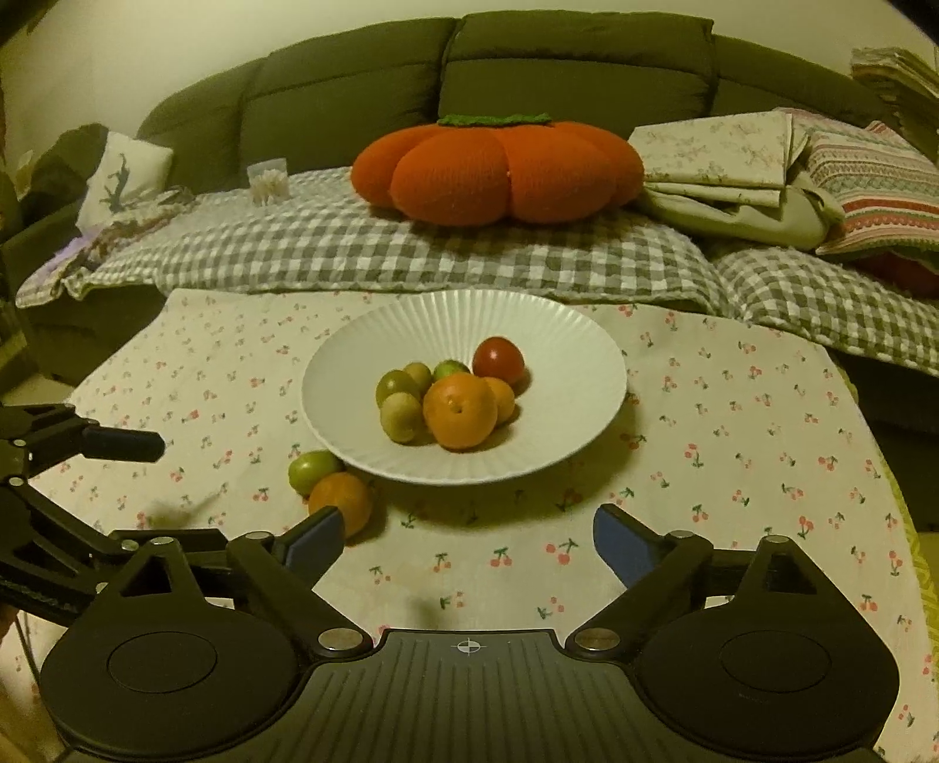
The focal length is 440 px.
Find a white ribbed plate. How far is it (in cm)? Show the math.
Location: (575, 393)
Endpoints: (302, 398), (626, 374)
Span in the image = √((626 − 302)² + (398 − 374)²) = 325 px
Actual span ≈ 20.1 cm
Depth = focal length × actual span ÷ span in the image = 440 × 20.1 ÷ 325 = 27.2 cm
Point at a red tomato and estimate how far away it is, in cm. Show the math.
Location: (497, 358)
Endpoints: (475, 352), (524, 365)
Span in the image = √((524 − 475)² + (365 − 352)²) = 51 px
Actual span ≈ 3.4 cm
Depth = focal length × actual span ÷ span in the image = 440 × 3.4 ÷ 51 = 29.3 cm
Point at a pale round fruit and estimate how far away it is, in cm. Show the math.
Location: (399, 414)
Endpoints: (401, 392), (401, 443)
Span in the image = 443 − 392 = 51 px
Actual span ≈ 2.9 cm
Depth = focal length × actual span ÷ span in the image = 440 × 2.9 ÷ 51 = 25.0 cm
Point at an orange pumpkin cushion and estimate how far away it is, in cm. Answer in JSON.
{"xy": [458, 171], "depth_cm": 38.7}
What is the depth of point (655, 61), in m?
0.616
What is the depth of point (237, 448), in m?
0.282
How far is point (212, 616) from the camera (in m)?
0.055
